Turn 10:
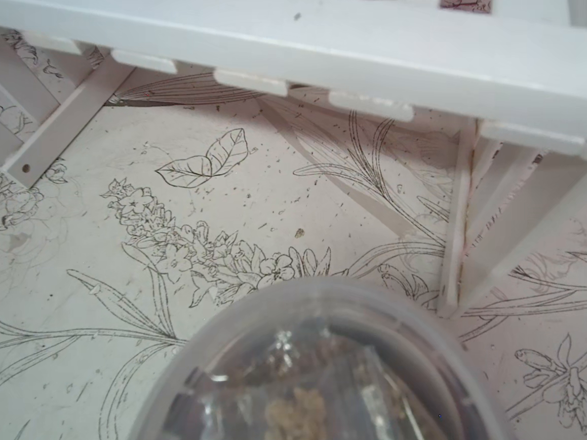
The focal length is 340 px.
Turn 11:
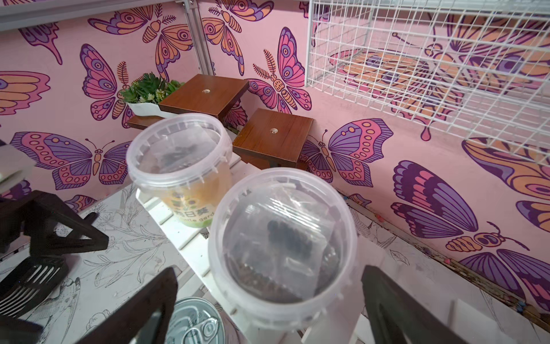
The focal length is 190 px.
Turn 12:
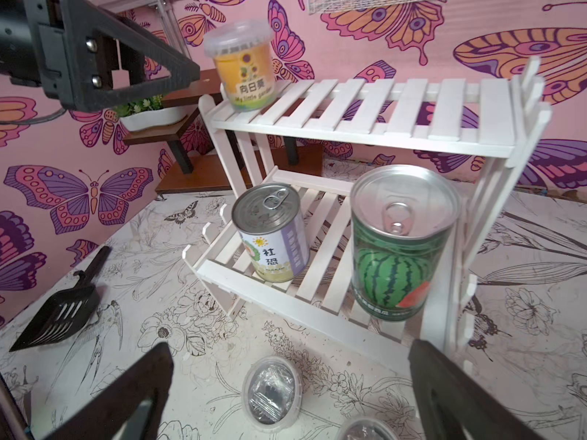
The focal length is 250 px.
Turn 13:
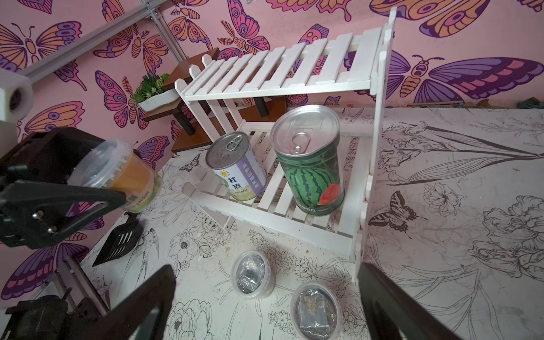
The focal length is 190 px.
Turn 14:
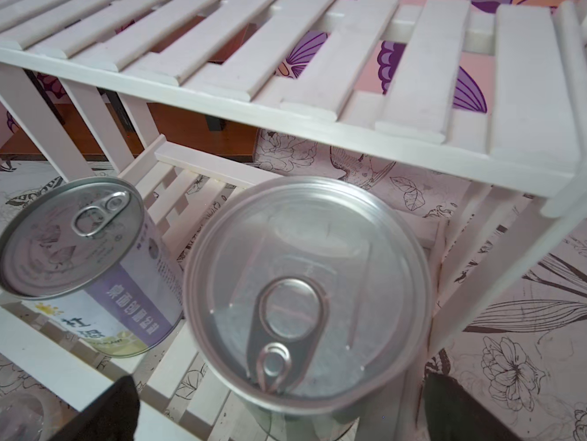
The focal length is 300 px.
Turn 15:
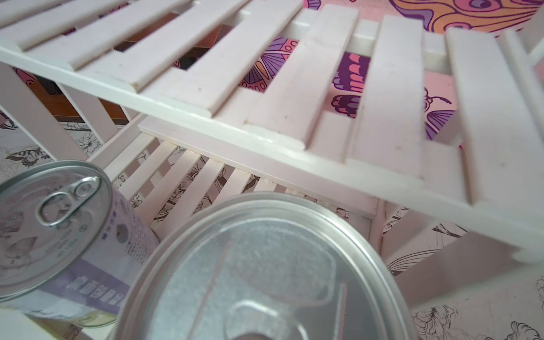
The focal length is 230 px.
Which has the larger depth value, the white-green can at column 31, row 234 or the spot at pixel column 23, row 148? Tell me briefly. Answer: the spot at pixel column 23, row 148
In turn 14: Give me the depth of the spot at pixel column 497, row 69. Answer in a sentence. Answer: I'd say 10.7 centimeters.
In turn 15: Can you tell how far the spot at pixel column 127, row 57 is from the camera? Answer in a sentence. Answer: It's 8.9 centimeters away.
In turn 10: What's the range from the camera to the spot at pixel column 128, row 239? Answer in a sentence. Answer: It's about 22.4 centimeters away.
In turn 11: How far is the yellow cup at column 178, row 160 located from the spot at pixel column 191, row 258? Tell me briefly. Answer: About 7.2 centimeters apart.
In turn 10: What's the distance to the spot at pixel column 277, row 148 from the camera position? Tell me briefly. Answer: Close to 24.2 centimeters.
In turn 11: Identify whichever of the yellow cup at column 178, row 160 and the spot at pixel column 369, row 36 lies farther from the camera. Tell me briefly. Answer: Probably the spot at pixel column 369, row 36.
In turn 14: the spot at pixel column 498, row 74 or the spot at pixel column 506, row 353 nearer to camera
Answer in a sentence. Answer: It looks like the spot at pixel column 498, row 74 is nearer.
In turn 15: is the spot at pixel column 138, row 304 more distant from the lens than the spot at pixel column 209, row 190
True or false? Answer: False
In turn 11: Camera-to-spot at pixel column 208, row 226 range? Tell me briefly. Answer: About 16.4 centimeters.
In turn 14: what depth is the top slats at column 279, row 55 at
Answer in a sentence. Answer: I'd estimate 11.8 centimeters.
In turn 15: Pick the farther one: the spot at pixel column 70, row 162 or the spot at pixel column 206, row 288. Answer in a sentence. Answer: The farther one is the spot at pixel column 70, row 162.
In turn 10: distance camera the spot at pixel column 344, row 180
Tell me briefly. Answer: Roughly 22.2 centimeters from the viewpoint.
